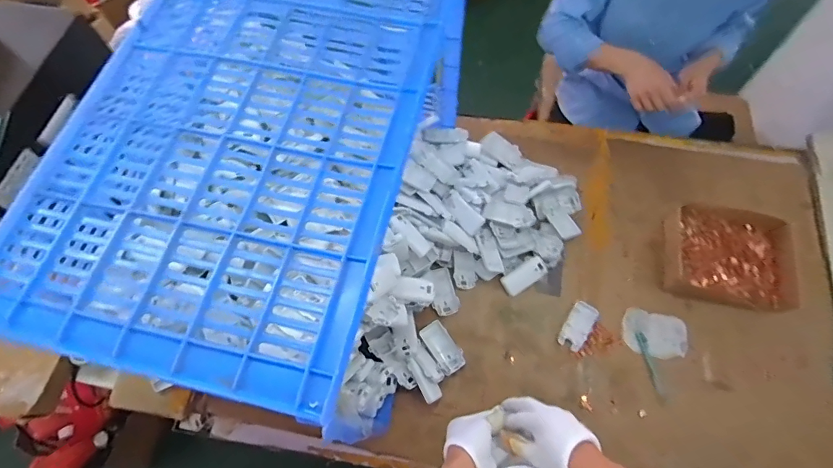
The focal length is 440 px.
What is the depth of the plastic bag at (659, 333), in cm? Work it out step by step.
Edges: (621, 327), (688, 343)
True span ≈ 12.9 cm
Span in pixels = √((688 − 621)² + (343 − 327)²) = 69 px
Distance = focal length × true span ÷ span in pixels = 440 × 12.9 ÷ 69 = 82.3 cm
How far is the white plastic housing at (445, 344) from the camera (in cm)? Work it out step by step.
Edges: (428, 324), (458, 370)
True span ≈ 10.4 cm
Span in pixels = √((458 − 428)² + (370 − 324)²) = 55 px
Distance = focal length × true span ÷ span in pixels = 440 × 10.4 ÷ 55 = 83.2 cm
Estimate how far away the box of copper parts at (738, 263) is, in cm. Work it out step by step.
Edges: (663, 259), (795, 259)
True span ≈ 25.8 cm
Span in pixels = 795 − 663 = 132 px
Distance = focal length × true span ÷ span in pixels = 440 × 25.8 ÷ 132 = 86.0 cm
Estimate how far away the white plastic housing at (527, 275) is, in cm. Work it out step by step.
Edges: (505, 290), (543, 261)
True span ≈ 9.5 cm
Span in pixels = √((543 − 505)² + (290 − 261)²) = 48 px
Distance = focal length × true span ÷ span in pixels = 440 × 9.5 ÷ 48 = 87.1 cm
